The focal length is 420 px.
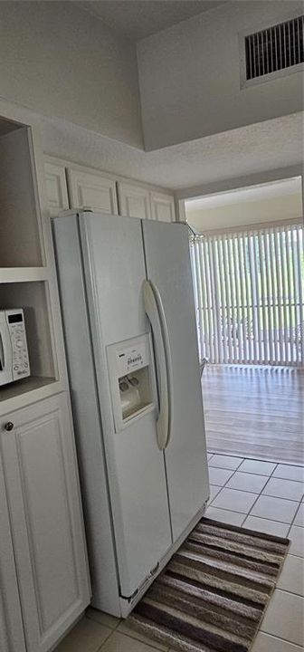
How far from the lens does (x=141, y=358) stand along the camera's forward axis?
1898 mm

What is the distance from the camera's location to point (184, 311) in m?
2.31

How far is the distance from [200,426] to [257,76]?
73.7 inches

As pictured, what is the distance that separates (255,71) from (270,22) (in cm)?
20

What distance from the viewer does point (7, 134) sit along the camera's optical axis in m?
1.68

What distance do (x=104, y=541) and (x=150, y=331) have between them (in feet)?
3.08

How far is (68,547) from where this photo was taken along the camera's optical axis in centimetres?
170

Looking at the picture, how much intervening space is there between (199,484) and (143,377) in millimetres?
865

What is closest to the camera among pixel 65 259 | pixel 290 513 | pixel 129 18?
pixel 65 259

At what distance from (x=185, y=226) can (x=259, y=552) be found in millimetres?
1792

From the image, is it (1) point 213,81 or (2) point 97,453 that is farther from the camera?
(1) point 213,81

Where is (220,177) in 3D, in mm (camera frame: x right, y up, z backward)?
(517, 1126, -3156)

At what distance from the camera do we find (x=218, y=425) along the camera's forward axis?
13.2 ft

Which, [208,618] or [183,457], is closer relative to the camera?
[208,618]

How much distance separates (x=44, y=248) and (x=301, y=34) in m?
1.50

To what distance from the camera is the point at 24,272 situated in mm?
1571

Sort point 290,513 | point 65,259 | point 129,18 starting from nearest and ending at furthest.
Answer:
1. point 65,259
2. point 129,18
3. point 290,513

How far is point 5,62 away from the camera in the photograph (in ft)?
5.03

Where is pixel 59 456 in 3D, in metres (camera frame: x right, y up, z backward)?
(-0.37, -0.52, -1.67)

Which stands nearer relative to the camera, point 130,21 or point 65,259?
point 65,259

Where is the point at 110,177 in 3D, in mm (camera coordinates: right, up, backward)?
(-260, 941, -2637)

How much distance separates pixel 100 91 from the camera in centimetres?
201

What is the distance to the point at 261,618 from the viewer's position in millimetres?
1769
